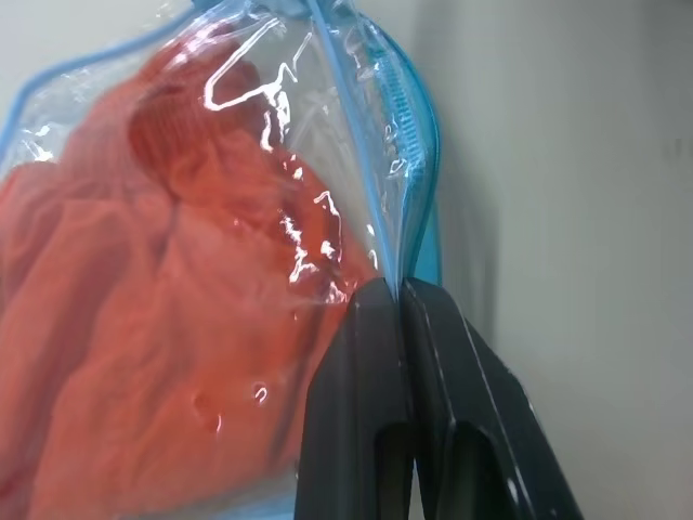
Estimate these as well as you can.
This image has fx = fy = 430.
- Compute the depth of point (x=487, y=144) in camera coordinates.
- Around 0.157 m.
- Identify whichever of point (x=447, y=326) and point (x=180, y=153) lies farther from the camera.
- Looks like point (x=180, y=153).
- Estimate how far from the lens point (x=339, y=222) is.
- Around 0.129 m.
- What distance separates point (x=168, y=186) from the camera?
- Close to 0.168 m.
